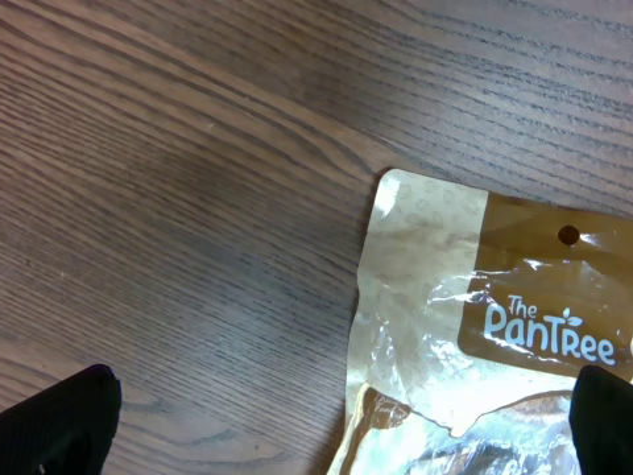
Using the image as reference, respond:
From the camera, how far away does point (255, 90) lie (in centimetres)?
17.6

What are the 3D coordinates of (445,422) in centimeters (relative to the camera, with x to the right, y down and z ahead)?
(5.7, 8.2, 18.7)

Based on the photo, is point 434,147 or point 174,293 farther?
point 174,293

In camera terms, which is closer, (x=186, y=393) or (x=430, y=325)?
(x=430, y=325)

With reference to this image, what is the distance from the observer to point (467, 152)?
172 mm

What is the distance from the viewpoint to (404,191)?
0.17m

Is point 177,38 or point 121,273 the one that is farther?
point 121,273

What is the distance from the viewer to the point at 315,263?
19.2 centimetres

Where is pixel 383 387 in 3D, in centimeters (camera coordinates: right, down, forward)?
(3.0, 6.8, 19.2)

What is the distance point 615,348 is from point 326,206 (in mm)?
128

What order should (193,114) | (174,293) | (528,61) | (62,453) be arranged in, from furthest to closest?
(174,293), (193,114), (528,61), (62,453)

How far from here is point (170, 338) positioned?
212mm

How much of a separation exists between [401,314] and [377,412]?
0.06 metres

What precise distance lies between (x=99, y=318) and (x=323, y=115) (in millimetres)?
146

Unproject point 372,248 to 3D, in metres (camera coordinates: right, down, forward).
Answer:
(0.023, 0.005, 0.172)

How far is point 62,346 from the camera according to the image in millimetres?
221

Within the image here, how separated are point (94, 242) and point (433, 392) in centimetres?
16.7

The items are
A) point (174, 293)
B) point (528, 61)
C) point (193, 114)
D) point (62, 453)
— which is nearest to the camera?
point (62, 453)

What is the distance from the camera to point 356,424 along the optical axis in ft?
0.66

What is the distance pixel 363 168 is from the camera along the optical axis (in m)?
0.18

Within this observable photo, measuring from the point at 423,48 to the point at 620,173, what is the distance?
0.10 metres

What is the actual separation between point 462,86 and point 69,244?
0.19 metres

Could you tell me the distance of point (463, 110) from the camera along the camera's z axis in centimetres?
16.8
